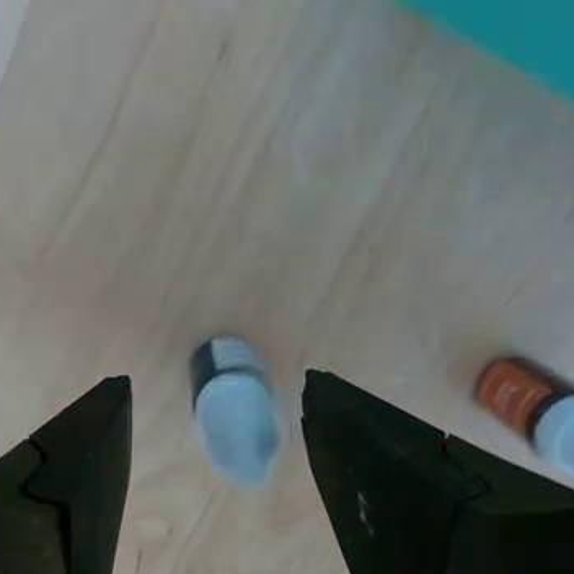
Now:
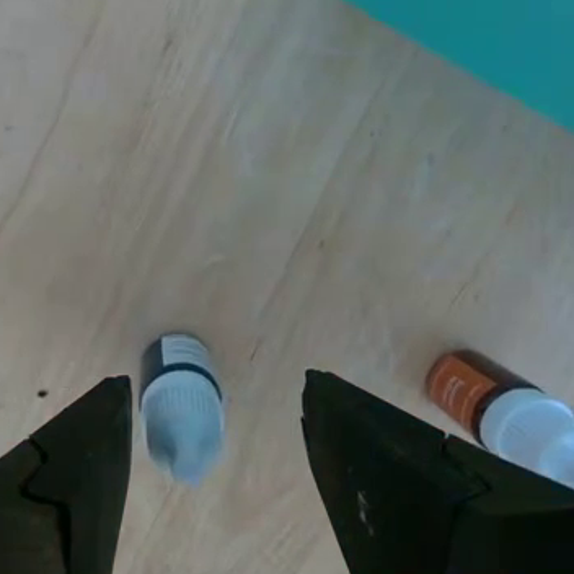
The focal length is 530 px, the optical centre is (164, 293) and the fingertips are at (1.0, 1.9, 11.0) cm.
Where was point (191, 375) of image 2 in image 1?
[245, 378]
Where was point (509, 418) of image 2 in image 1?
[567, 425]
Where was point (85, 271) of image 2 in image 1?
[136, 275]
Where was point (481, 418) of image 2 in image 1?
[537, 424]
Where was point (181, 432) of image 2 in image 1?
[239, 435]
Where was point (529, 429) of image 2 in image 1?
out of view
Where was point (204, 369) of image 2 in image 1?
[256, 372]
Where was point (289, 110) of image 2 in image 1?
[343, 114]
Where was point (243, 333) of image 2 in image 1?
[292, 337]
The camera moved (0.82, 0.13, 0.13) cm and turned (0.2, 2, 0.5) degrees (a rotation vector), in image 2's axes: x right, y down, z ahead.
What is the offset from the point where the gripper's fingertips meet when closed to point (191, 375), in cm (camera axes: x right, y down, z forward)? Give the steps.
In image 1: (245, 378)
Lens distortion: small
Corrected for the turn = (245, 378) rotated by (-0.2, -2, -0.5) degrees = (227, 379)
Parallax in x = 227 - 191 = 36 px
Pixels from centre = 227 - 164 = 63 px
Depth = (focal length · move right - pixels from centre · move ahead) / parallax = (530 · 0.82 - 63 · 0.13) / 36 = (434.6 - 8.19) / 36 = 426.41 / 36 = 11.8 cm
Right of the camera = (x - centre x) · depth / focal length = (191 - 164) · 11.8 / 530 = 0.6 cm
Down from the camera = (y - centre y) · depth / focal length = (375 - 293) · 11.8 / 530 = 1.8 cm
Offset = (right, down, depth) - fingertips = (0.6, 1.8, 11.8) - (1.0, 1.9, 11.0) = (-0.4, -0.1, 0.8) cm
Between the fingers? maybe
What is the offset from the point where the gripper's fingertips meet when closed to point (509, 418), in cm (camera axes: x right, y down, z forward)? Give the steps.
In image 1: (567, 425)
Lens distortion: small
Corrected for the turn = (567, 425) rotated by (-0.2, -2, -0.5) degrees = (540, 420)
Parallax in x = 540 - 509 = 31 px
Pixels from centre = 540 - 164 = 376 px
Depth = (focal length · move right - pixels from centre · move ahead) / parallax = (530 · 0.82 - 376 · 0.13) / 31 = (434.6 - 48.88) / 31 = 385.72 / 31 = 12.4 cm
Right of the camera ≈ 8.2 cm
Down from the camera ≈ 3.0 cm
Offset = (right, down, depth) - fingertips = (8.2, 3.0, 12.4) - (1.0, 1.9, 11.0) = (7.2, 1.1, 1.4) cm
Between the fingers? no
